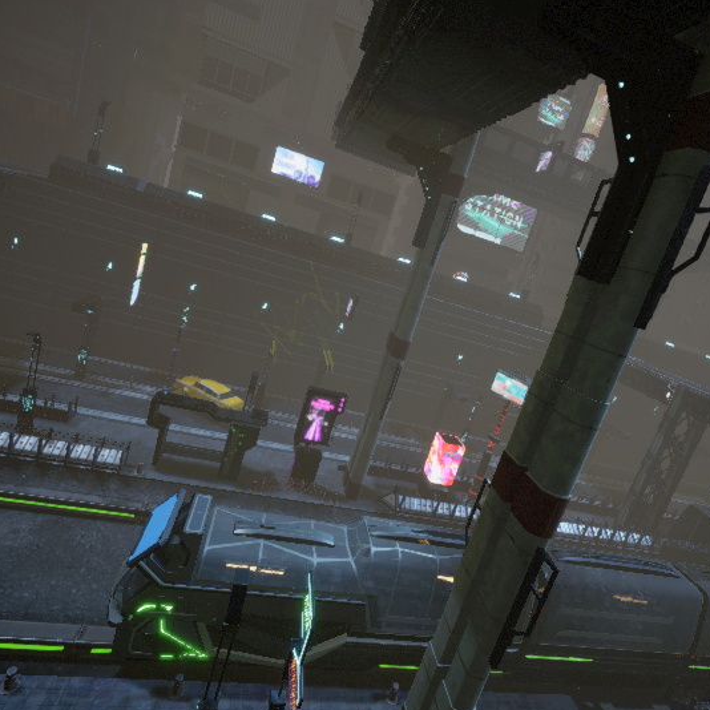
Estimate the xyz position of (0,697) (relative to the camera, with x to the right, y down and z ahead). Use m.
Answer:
(-9.54, 9.22, 12.54)

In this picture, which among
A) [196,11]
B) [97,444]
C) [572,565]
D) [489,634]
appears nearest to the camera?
[489,634]

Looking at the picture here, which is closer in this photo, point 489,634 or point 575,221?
point 489,634

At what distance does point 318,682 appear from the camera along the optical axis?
16.0 m

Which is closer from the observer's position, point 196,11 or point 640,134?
point 640,134

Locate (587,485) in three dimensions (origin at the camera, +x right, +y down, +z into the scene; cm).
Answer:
(2120, 1184, 3823)

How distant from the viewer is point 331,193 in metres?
47.8

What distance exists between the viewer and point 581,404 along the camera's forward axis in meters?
9.37

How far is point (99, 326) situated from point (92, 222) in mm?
7807

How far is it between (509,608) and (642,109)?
11.7m

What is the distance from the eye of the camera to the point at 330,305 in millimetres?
36092

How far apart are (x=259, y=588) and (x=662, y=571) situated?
16723mm

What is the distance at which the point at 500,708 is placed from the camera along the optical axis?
1597 centimetres

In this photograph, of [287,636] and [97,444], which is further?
[97,444]

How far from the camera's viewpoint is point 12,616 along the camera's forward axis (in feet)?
51.6

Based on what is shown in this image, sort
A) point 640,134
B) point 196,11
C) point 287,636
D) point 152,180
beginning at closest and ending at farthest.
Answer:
point 640,134, point 287,636, point 196,11, point 152,180

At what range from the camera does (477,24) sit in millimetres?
9735

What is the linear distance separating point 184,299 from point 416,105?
81.7 ft

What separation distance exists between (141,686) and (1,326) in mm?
30582

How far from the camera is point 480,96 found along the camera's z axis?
44.4 ft

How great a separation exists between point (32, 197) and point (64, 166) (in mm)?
3061

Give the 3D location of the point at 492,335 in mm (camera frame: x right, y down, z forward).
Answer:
(13027, -1891, 39323)

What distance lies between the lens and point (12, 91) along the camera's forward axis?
4009 centimetres
